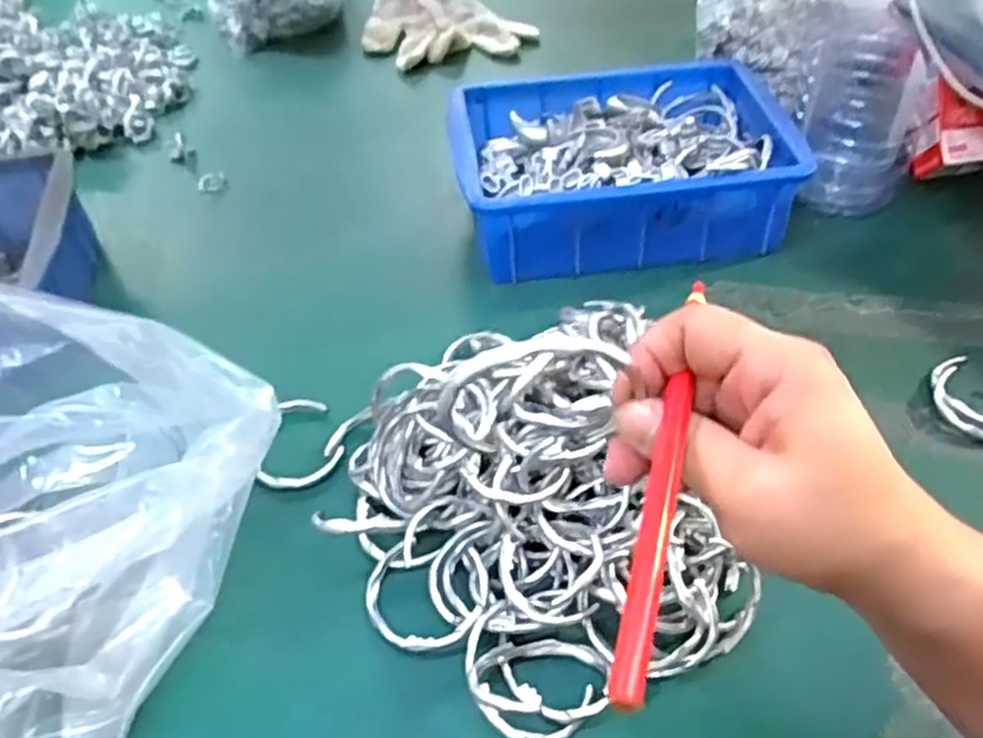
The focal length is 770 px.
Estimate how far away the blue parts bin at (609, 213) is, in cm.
59.3
